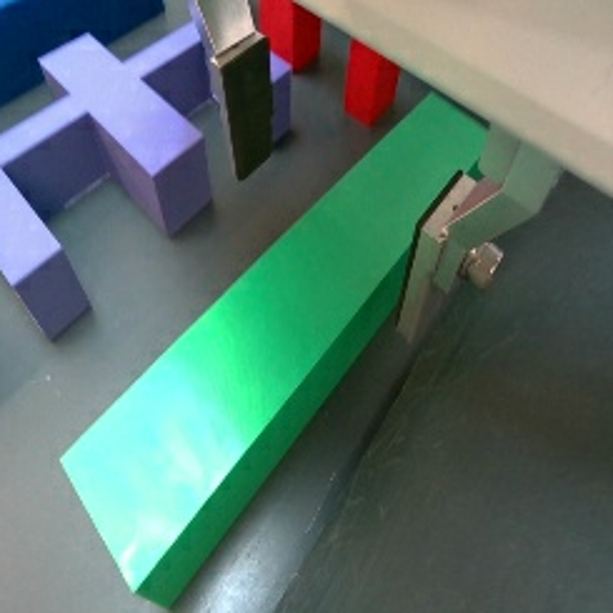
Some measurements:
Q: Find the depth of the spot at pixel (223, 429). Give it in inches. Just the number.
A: 4.6
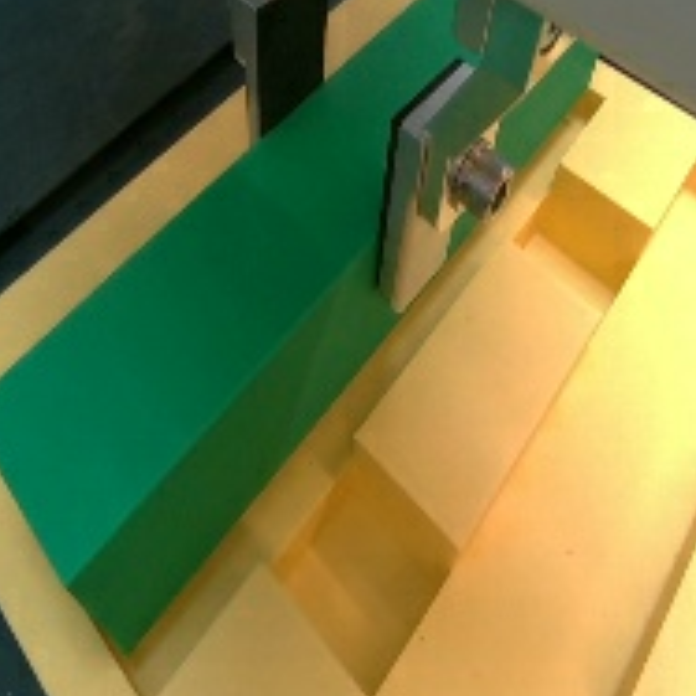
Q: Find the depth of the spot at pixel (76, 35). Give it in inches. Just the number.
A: 9.7
